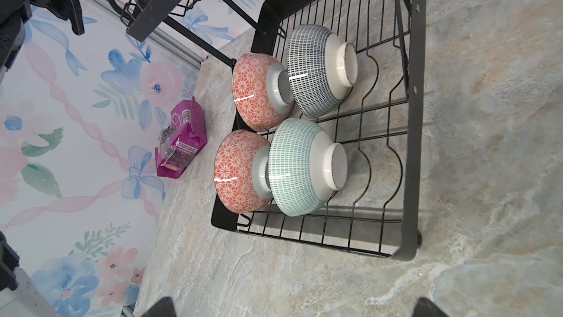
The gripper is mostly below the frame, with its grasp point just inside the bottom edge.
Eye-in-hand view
Is the bowl at (x=306, y=160) at a distance of less than 20 inches from the tips of the gripper fingers? Answer in JSON.
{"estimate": true}
